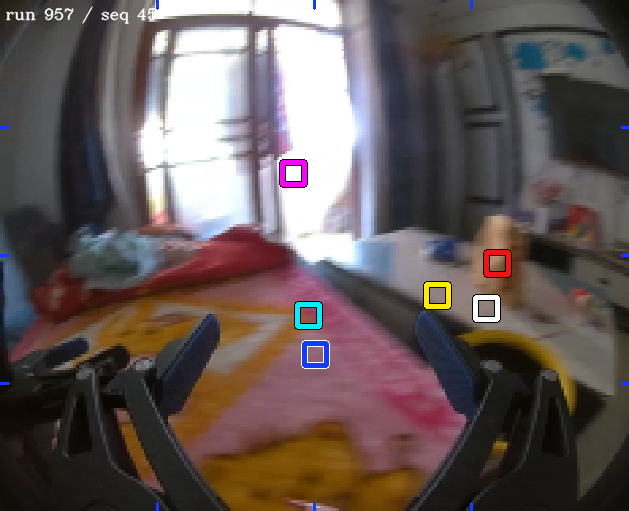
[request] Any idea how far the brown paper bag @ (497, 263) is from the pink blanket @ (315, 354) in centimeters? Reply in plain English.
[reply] Measured in 3D, the distance from the brown paper bag @ (497, 263) to the pink blanket @ (315, 354) is 60.5 centimetres.
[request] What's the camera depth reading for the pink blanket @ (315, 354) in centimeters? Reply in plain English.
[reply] The depth of the pink blanket @ (315, 354) is 31.1 centimetres.
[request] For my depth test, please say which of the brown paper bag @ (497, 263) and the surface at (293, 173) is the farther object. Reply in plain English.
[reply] Of the brown paper bag @ (497, 263) and the surface at (293, 173), the more remote from the camera is the surface at (293, 173).
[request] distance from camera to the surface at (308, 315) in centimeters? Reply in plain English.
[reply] Looking through the camera, the surface at (308, 315) is about 40.5 centimetres away.
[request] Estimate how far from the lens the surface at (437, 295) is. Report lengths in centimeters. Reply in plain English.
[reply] The z-distance from the camera to the surface at (437, 295) is 68.0 centimetres.
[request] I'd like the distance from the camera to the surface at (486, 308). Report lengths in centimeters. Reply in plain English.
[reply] Looking through the camera, the surface at (486, 308) is about 56.7 centimetres away.
